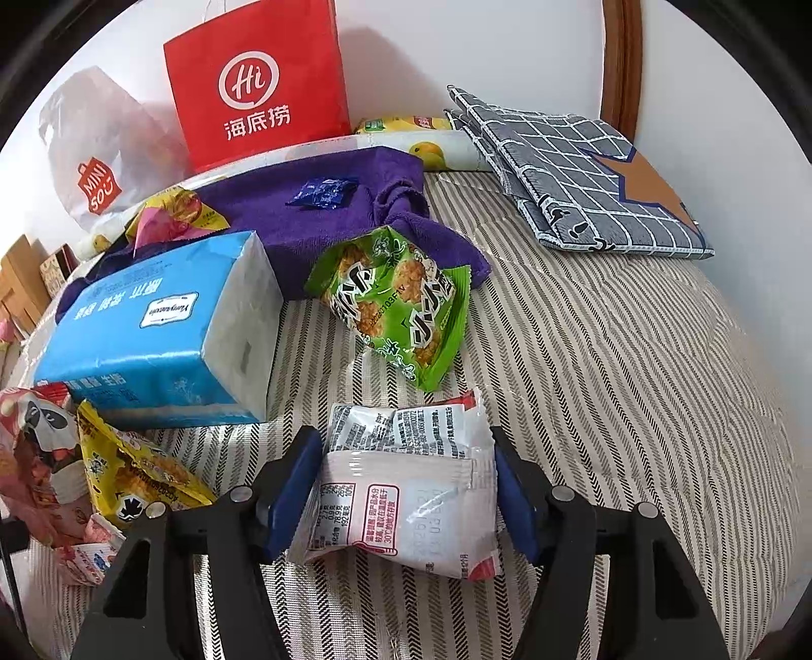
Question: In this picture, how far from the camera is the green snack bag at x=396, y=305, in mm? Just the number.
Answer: 129

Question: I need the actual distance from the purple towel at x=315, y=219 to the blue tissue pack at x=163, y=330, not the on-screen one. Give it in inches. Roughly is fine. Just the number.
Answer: 7

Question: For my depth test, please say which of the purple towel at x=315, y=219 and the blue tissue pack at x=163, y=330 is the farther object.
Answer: purple towel

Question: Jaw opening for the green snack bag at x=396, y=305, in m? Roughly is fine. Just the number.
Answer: 0.05

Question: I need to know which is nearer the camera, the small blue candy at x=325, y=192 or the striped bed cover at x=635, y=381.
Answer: striped bed cover

